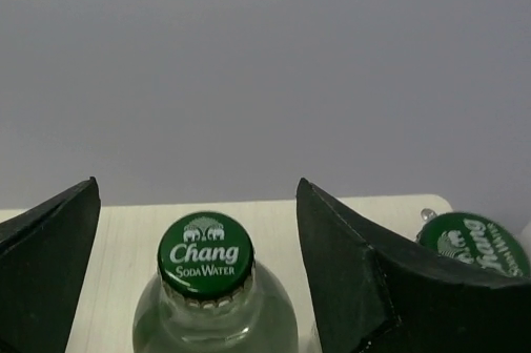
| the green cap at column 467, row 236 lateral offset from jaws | Right 7.6 centimeters. |
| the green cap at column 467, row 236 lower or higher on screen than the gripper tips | Lower. |
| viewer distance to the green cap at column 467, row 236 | 11.2 centimeters. |
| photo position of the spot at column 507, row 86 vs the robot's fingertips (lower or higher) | Higher. |
